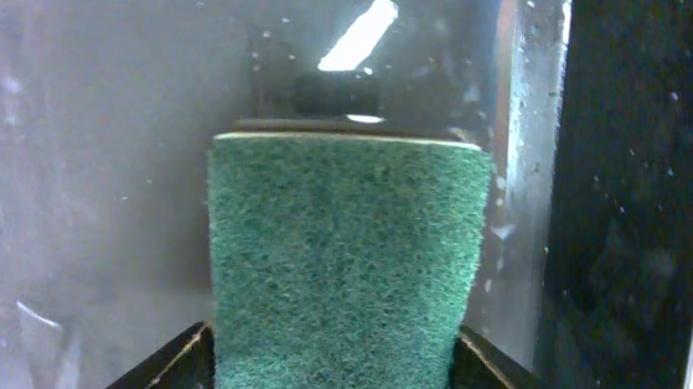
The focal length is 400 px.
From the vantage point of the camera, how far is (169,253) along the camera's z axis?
0.11 m

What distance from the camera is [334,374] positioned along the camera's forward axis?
85mm

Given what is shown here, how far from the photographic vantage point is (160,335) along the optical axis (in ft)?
0.37

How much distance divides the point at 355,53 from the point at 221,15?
1.36 inches

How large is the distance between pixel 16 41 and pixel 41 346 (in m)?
0.08

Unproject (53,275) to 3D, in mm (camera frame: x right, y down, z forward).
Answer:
(-81, 23, 107)

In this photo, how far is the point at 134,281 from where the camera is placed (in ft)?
0.36

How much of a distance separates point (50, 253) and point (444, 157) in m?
0.11

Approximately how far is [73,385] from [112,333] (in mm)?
21

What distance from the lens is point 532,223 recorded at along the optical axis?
113 mm

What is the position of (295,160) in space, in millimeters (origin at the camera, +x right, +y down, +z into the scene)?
(-10, -6, 76)

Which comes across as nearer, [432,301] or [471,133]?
[432,301]

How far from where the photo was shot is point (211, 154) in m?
0.08

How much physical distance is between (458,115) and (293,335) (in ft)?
0.22

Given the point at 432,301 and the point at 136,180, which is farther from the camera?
the point at 136,180

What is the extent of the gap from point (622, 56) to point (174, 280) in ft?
0.40

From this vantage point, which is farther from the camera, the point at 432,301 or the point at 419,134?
the point at 419,134

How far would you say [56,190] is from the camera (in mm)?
103

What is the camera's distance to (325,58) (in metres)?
0.10

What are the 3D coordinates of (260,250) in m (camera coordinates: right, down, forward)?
(-0.017, 0.011, 0.079)

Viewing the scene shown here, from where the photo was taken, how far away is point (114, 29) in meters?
0.10
